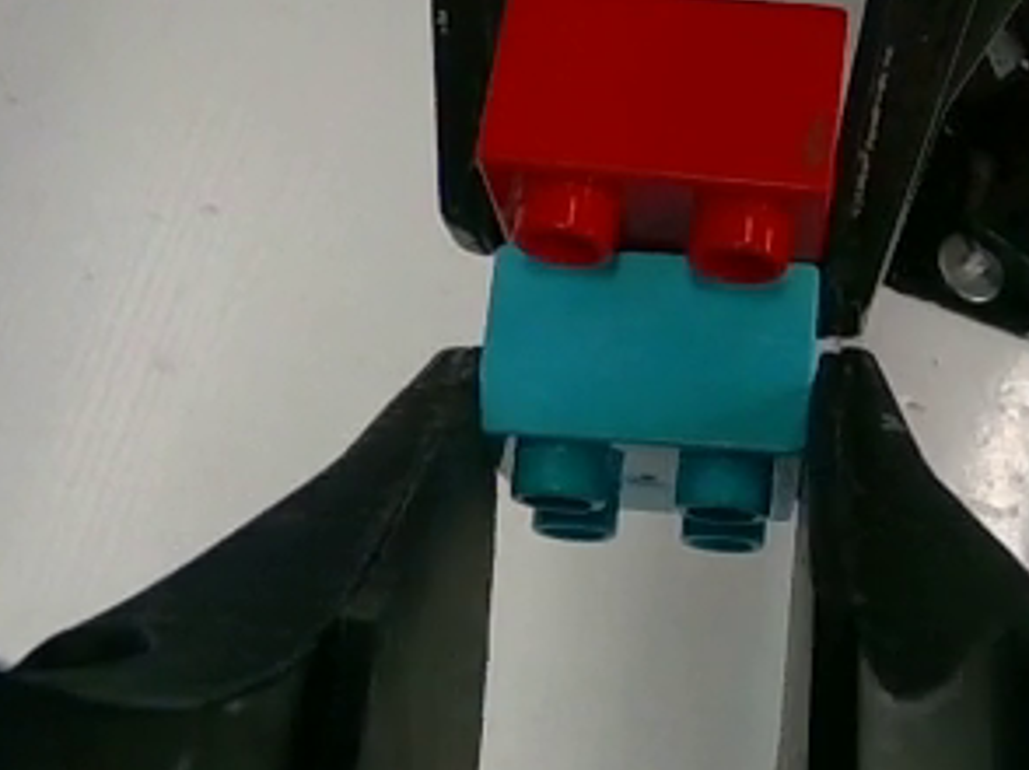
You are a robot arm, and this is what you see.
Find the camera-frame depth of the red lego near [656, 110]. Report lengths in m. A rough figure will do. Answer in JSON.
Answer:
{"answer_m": 0.12}
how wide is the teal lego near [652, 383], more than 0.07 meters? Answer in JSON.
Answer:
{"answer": false}
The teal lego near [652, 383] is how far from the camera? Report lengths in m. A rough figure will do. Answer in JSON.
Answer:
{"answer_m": 0.12}
